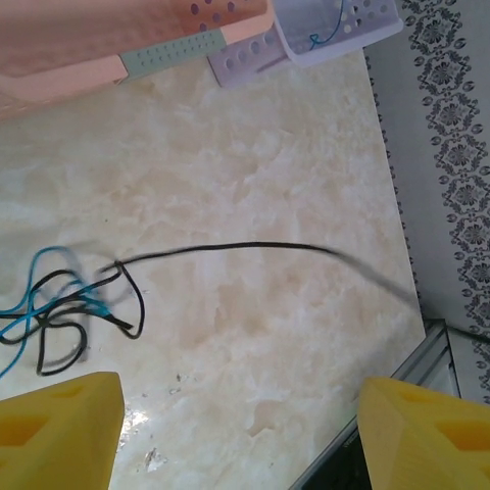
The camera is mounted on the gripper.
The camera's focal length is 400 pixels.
Q1. Which way should you move, and how far in each direction, so you point directly at the pink basket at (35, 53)? Reply in plain English.
A1. Just 126 millimetres left and 72 millimetres up.

Q2. Going 100 millimetres along the direction the fingers point: short of the pink basket still? Return a boolean.
A2. True

